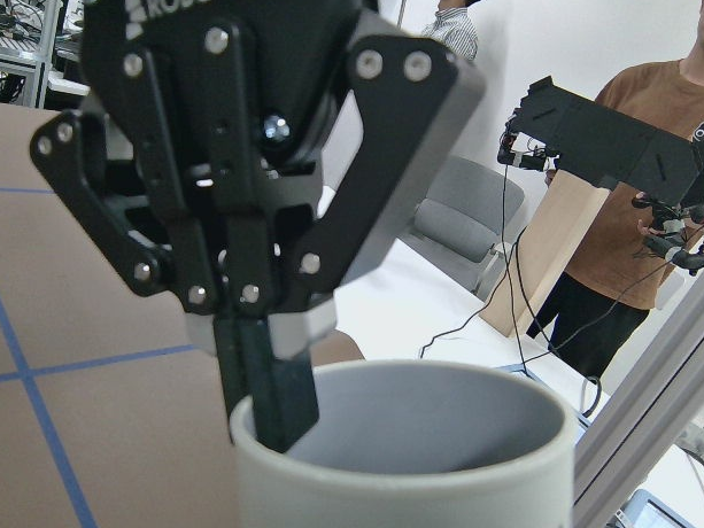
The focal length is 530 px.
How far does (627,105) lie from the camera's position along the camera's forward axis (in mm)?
1488

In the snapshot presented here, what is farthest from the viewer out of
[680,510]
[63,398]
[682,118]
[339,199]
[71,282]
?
[682,118]

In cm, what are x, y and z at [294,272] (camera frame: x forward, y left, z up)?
(13.7, 1.5, -0.2)

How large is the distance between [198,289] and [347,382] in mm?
58

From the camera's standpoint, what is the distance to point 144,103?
13.4 centimetres

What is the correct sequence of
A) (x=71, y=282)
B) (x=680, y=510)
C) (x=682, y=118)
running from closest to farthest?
(x=71, y=282), (x=680, y=510), (x=682, y=118)

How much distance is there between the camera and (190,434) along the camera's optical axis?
0.524 m

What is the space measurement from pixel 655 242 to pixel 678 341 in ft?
3.145

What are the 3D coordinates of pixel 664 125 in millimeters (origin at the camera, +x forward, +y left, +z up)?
(1421, -846, 375)

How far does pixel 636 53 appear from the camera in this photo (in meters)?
2.233

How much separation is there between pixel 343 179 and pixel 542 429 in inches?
3.43

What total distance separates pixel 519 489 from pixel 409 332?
3.300 feet

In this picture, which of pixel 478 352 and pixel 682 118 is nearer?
pixel 478 352

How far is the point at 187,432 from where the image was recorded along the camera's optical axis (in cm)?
52.5

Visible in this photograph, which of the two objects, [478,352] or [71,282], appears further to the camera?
[478,352]

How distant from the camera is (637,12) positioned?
221.4 cm

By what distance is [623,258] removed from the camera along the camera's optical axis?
144.4 centimetres

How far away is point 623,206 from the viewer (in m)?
1.423

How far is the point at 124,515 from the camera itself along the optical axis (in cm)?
42.7

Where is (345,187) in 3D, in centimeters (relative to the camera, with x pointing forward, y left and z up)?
(12.4, 0.2, 1.8)

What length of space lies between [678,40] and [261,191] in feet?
8.440

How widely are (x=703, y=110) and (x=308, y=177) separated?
5.230ft
